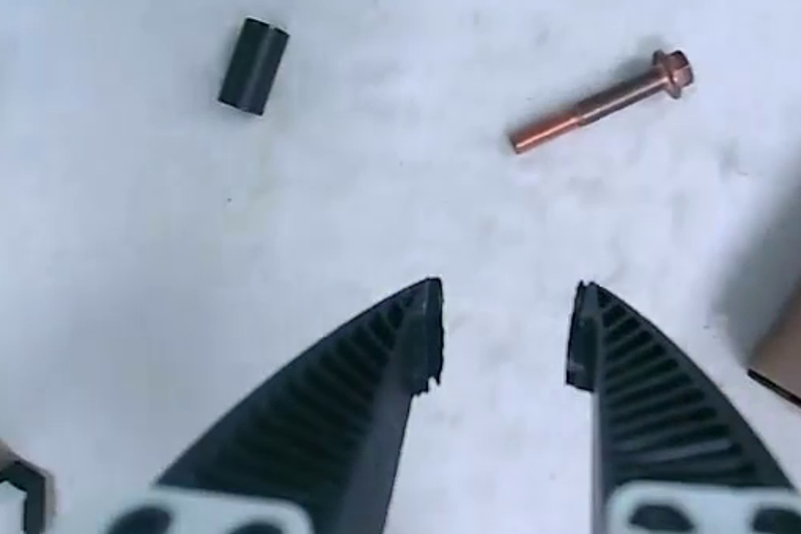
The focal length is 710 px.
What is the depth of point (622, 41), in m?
0.275
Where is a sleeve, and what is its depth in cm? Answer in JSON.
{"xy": [255, 65], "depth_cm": 26.3}
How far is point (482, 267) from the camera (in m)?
0.275
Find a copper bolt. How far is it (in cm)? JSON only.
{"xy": [600, 101], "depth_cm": 26.5}
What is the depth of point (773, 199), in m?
0.275
